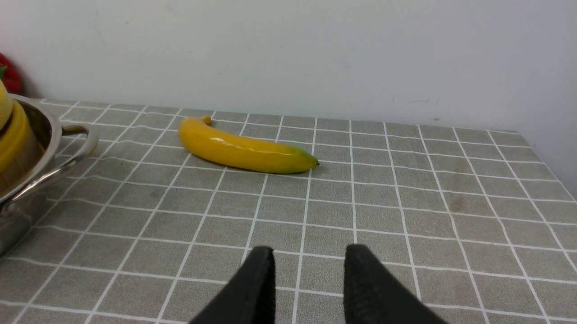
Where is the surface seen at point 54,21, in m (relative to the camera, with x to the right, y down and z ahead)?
(-0.317, -0.193, 0.536)

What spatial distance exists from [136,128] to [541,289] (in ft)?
1.550

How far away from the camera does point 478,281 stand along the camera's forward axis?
0.330m

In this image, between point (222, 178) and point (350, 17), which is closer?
point (222, 178)

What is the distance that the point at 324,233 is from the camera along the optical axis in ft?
1.221

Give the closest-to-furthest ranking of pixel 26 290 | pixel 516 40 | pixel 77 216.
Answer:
pixel 26 290 → pixel 77 216 → pixel 516 40

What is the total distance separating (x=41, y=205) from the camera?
370 mm

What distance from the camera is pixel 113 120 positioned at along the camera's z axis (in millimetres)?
543

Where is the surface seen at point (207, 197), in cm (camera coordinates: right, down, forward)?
(-9.1, 2.9, 41.3)

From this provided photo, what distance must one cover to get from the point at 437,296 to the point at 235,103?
0.382m

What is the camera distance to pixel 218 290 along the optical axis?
315 millimetres

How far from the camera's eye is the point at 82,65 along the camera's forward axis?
0.569 metres

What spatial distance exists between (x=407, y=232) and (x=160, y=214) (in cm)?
23.2

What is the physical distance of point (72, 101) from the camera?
592mm

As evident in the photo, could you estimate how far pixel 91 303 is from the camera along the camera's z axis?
30.1 centimetres

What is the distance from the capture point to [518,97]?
1.787 feet

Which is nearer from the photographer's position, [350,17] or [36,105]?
[36,105]

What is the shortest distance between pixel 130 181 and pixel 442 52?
0.403 metres

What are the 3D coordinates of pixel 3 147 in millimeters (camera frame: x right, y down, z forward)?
(-227, -17, 316)

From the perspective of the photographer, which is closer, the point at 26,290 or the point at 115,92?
the point at 26,290

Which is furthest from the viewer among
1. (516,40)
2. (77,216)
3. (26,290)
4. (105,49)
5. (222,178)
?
(105,49)

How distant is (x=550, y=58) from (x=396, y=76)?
0.186m

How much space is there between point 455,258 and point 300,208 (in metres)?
0.147
